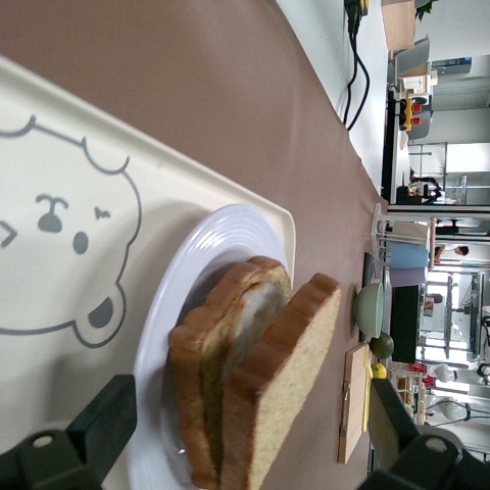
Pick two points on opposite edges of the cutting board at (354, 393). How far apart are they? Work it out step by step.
Real size: about 25.5 cm
Edge pixels: (349, 457), (358, 346)
Size in pixels = sqrt((358 - 349)^2 + (457 - 346)^2) = 111 px
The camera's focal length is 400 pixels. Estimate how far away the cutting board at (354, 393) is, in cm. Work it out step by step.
Depth = focal length * real size / size in pixels = 400 * 25.5 / 111 = 91.9 cm
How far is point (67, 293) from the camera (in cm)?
18.3
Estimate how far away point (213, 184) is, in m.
0.293
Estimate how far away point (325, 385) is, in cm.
70.1
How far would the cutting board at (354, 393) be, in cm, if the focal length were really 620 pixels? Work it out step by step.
Depth = focal length * real size / size in pixels = 620 * 25.5 / 111 = 142.4 cm
